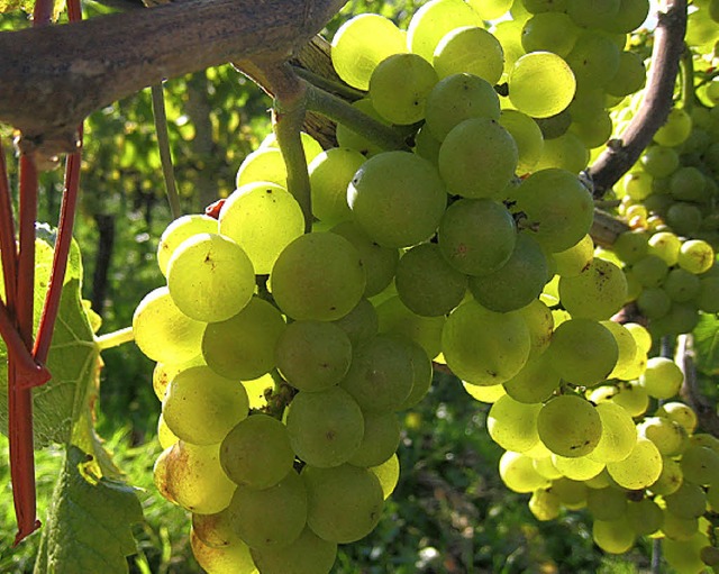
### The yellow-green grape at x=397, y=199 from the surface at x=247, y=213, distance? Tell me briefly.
Somewhere around 2.6 centimeters.

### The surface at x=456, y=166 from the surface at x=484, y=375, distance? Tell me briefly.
Somewhere around 4.0 centimeters.

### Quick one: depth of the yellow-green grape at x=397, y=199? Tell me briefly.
19.4 centimeters.

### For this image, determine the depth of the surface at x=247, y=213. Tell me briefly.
I'd estimate 20.1 centimeters.

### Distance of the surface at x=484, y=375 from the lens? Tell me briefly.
The camera is 21.3 centimeters from the surface at x=484, y=375.

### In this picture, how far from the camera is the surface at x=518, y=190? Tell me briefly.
Around 21.7 centimeters.

